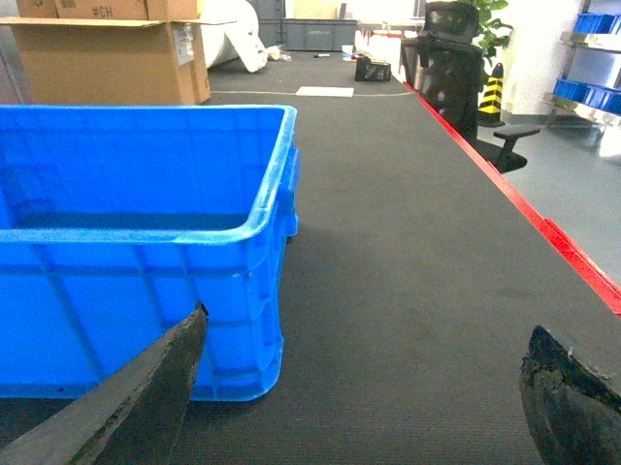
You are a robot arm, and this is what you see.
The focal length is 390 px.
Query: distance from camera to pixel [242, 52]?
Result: 173.9 centimetres
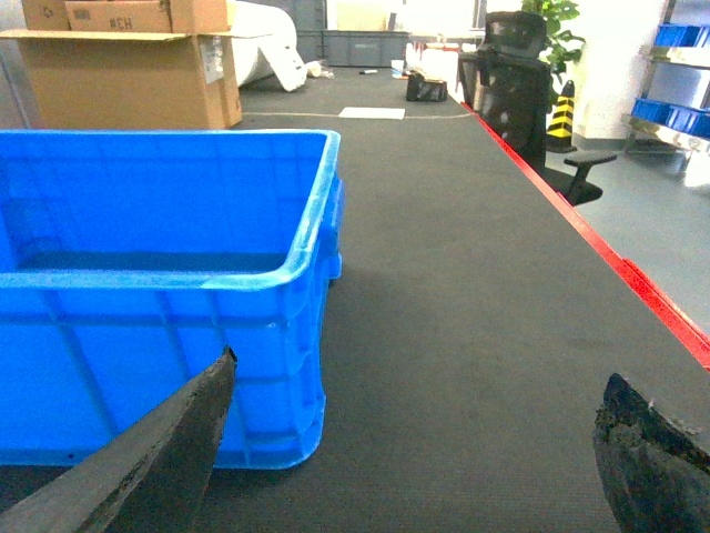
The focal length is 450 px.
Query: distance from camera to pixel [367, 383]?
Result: 40.1 centimetres
